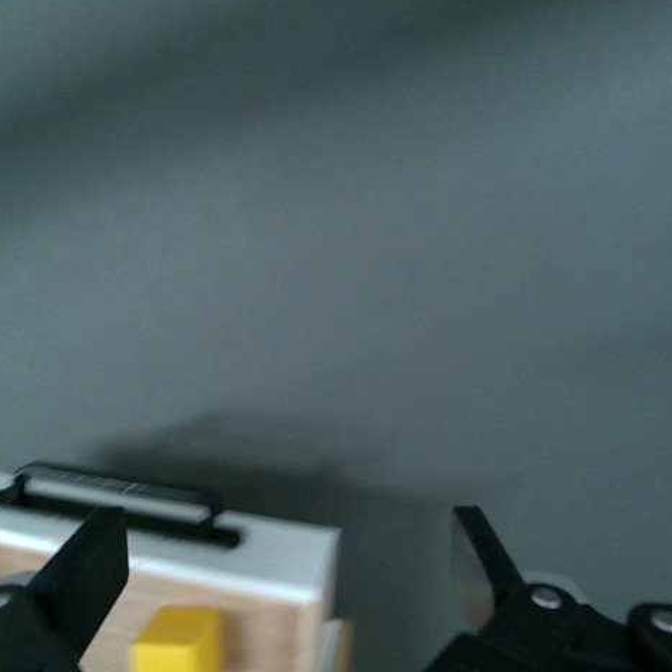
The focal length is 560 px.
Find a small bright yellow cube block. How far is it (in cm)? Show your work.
Location: (182, 639)
Endpoints: (138, 639), (221, 639)
Size in pixels = 221 − 138 = 83 px
True size ≈ 6.6 cm
Depth = focal length × true size ÷ size in pixels = 560 × 6.6 ÷ 83 = 44.5 cm
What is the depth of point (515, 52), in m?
0.42
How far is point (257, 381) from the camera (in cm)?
50.6
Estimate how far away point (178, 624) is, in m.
0.44
